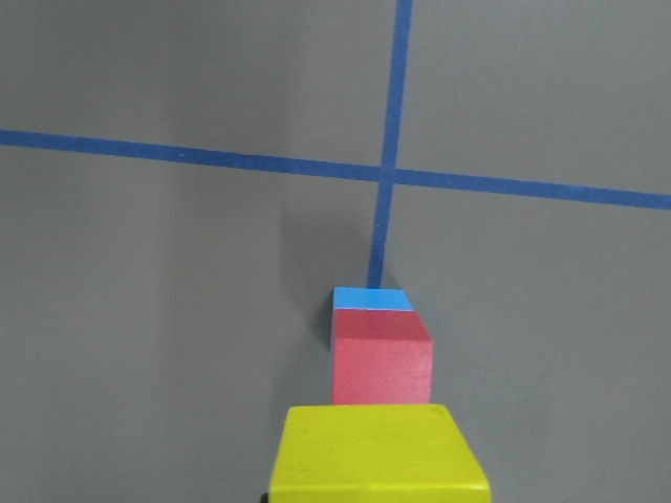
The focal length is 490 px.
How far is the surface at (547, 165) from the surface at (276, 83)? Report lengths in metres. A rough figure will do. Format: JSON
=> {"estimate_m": 0.19}
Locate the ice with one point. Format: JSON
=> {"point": null}
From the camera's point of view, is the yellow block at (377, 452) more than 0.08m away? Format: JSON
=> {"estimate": true}
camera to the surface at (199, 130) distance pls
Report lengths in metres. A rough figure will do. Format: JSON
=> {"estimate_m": 0.32}
